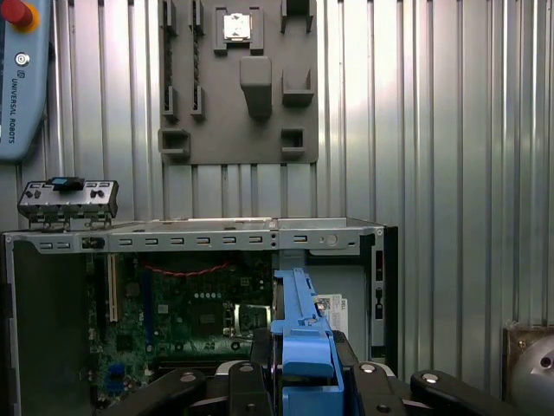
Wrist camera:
> Locate the open computer case with one point.
column 200, row 237
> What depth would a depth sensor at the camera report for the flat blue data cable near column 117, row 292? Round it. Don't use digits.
no flat blue data cable visible
> Give the pixel coordinates of the ribbed metal desk.
column 433, row 113
> Any idea how far point column 196, row 397 is from point column 67, row 220? Roughly is fine. Don't use digits.
three hundred three millimetres
> Depth of point column 484, row 289 from the viewer? Roughly is fine. Don't use digits.
four hundred seventy millimetres
